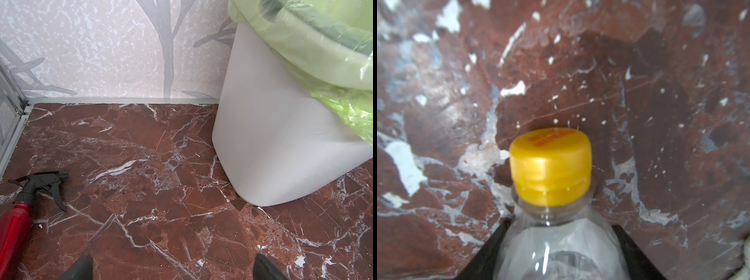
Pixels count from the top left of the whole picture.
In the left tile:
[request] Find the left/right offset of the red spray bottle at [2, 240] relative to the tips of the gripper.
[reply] 247 millimeters to the left.
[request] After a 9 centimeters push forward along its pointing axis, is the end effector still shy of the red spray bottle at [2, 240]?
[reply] Yep.
